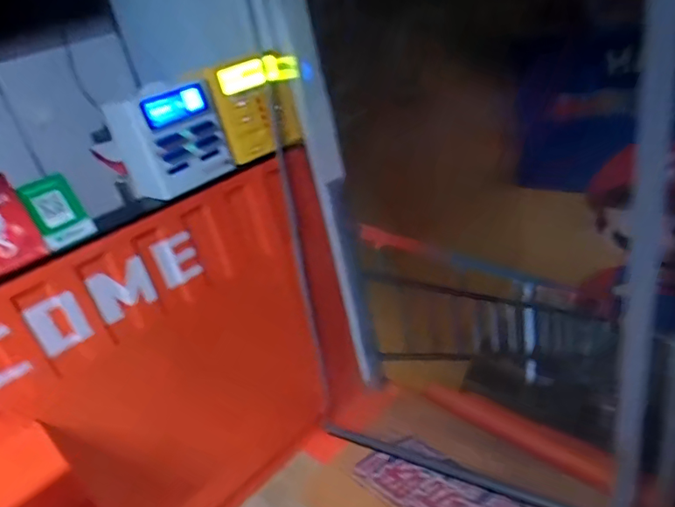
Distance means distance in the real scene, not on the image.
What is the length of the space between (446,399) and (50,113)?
208.4 cm

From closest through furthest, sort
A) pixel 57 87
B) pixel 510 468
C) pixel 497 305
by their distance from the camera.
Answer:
pixel 510 468 → pixel 57 87 → pixel 497 305

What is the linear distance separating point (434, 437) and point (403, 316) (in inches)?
19.87

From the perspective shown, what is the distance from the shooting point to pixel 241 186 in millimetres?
1493

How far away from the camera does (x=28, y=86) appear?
208.3cm

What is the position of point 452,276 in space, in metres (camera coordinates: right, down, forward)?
(0.529, 0.107, 2.339)

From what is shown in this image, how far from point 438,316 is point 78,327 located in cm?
153.8

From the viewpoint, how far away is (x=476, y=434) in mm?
1823

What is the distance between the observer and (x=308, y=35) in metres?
1.482

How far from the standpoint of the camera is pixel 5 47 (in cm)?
199.3

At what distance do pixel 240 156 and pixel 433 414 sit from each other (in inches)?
44.43

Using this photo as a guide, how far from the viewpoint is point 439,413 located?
1.848m

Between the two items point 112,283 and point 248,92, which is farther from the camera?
point 248,92

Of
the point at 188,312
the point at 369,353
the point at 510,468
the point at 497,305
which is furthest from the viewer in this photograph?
the point at 497,305

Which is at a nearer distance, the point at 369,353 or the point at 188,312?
the point at 188,312

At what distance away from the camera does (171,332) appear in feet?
4.619

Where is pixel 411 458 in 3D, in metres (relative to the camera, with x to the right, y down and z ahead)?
(0.256, 0.710, 1.761)

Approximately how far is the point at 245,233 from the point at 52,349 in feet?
1.901

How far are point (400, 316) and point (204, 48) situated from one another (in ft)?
4.047

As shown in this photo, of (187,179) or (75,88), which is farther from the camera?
(75,88)

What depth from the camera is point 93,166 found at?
2335mm

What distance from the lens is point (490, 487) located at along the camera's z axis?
160.3cm

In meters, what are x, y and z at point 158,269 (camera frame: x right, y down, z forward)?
(-0.474, 0.043, 1.348)
